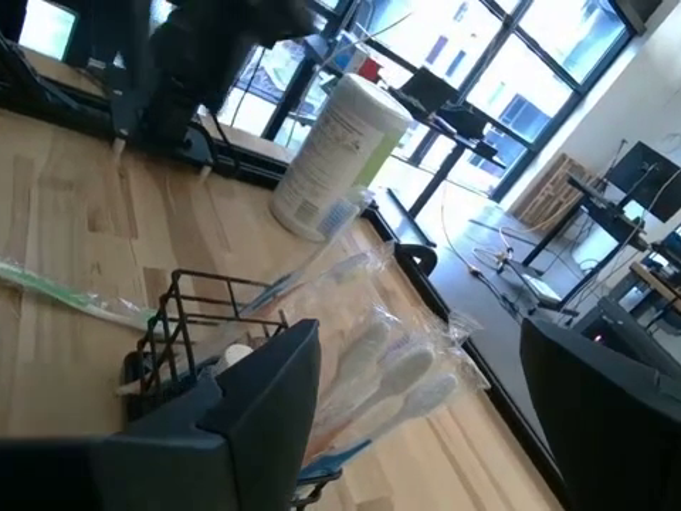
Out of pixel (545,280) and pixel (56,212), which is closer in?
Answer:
pixel (56,212)
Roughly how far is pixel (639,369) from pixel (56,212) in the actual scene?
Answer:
about 0.48 metres
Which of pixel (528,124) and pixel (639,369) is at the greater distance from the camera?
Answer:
pixel (528,124)
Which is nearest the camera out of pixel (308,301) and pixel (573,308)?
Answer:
pixel (308,301)
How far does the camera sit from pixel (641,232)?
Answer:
about 3.07 metres
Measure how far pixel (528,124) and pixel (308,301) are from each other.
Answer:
about 4.93 metres
